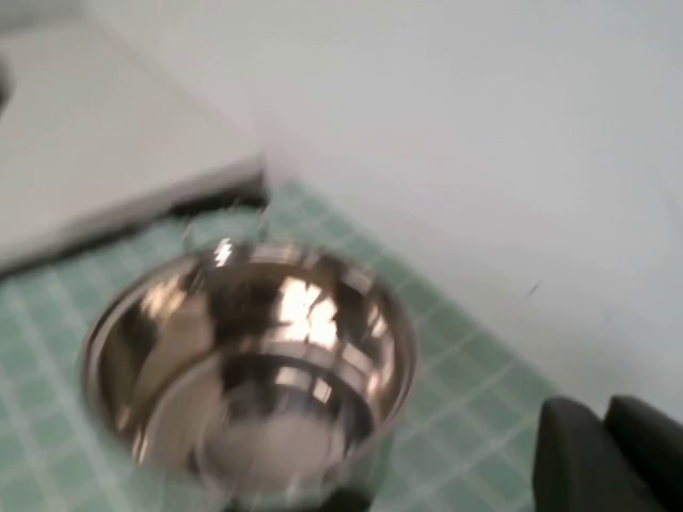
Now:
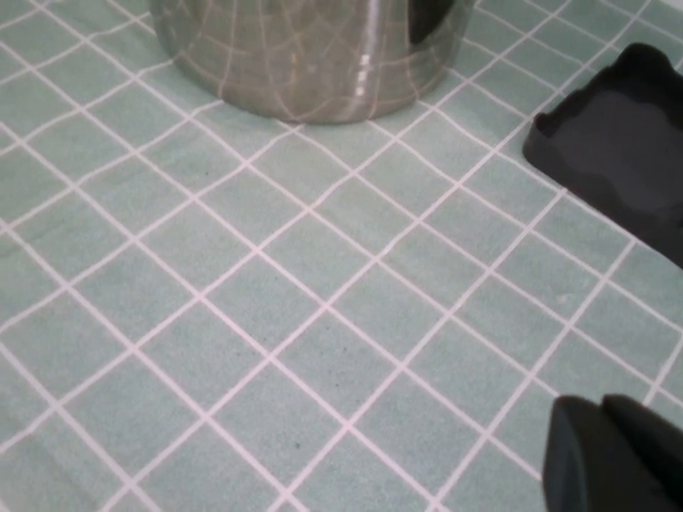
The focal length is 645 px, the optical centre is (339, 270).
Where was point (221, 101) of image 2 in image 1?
out of view
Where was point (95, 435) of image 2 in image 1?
out of view
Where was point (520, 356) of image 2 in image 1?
out of view
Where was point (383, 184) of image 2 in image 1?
out of view
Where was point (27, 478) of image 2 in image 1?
out of view
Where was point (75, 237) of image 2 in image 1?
out of view
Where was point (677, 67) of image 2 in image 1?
out of view
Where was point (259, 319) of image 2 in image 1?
out of view
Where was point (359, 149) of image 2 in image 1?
out of view
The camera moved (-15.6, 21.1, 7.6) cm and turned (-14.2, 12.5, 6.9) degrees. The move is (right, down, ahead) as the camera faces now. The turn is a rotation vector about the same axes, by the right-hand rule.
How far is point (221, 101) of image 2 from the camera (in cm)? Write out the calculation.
Match in image 1: out of view, so can't triangulate
Depth ~ 38.5 cm
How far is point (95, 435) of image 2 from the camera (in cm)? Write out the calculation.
Match in image 1: out of view, so can't triangulate
Depth ~ 26.3 cm
